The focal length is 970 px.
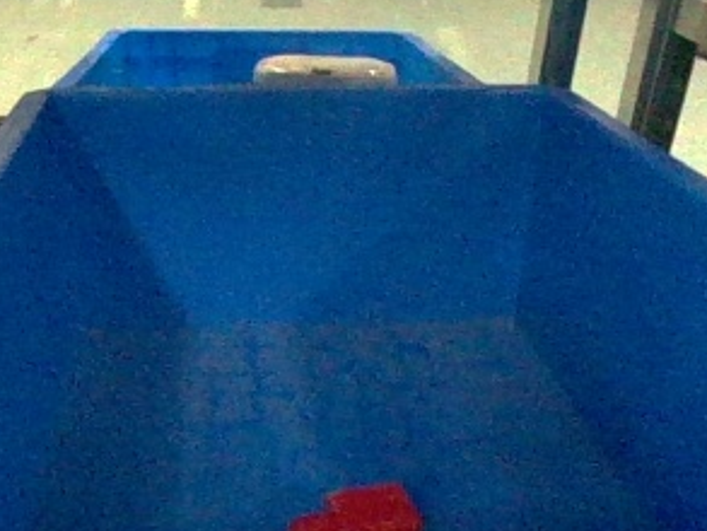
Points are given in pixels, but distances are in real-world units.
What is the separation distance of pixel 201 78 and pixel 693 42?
1.681 ft

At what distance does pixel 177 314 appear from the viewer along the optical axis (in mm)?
665

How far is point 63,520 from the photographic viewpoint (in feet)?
1.590

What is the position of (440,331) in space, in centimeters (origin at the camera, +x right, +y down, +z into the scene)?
(6.0, 4.7, 68.8)

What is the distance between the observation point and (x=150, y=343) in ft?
2.110

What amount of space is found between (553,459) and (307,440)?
0.141 metres

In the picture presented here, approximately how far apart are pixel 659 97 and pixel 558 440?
1.948ft

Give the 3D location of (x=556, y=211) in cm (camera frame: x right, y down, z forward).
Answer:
(13.1, -3.5, 63.7)

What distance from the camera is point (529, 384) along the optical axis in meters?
0.632

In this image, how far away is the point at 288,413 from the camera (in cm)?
58.2

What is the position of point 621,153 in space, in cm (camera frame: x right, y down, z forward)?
(15.0, -6.3, 55.3)

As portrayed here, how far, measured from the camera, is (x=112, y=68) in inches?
37.26

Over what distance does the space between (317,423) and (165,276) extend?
6.23 inches

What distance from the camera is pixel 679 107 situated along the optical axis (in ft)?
3.429

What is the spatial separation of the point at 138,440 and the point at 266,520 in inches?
3.93

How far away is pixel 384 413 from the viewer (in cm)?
58.9

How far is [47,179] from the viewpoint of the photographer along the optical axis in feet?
1.798

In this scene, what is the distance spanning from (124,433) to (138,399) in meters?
0.035
